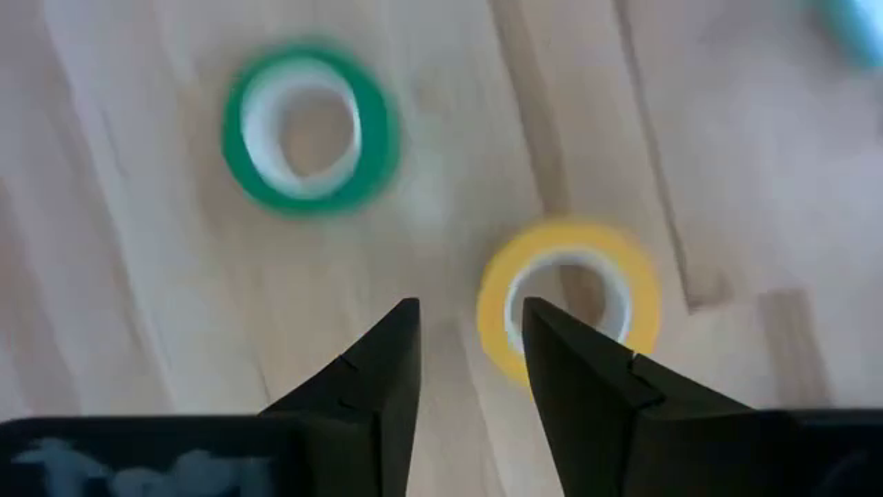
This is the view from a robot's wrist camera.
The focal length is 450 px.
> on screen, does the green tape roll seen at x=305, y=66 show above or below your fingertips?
The green tape roll seen at x=305, y=66 appears above the fingertips in the picture.
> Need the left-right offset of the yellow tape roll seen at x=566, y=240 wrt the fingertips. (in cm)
Probably 3.5 centimetres to the right.
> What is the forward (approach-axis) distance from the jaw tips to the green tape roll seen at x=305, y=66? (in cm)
Roughly 7.4 centimetres.
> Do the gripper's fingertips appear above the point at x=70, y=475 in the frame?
Yes.
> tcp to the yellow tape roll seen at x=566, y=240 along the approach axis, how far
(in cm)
Still 5.7 centimetres.
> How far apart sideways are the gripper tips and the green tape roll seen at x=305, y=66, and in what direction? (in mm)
Best guess: 59 millimetres to the left.
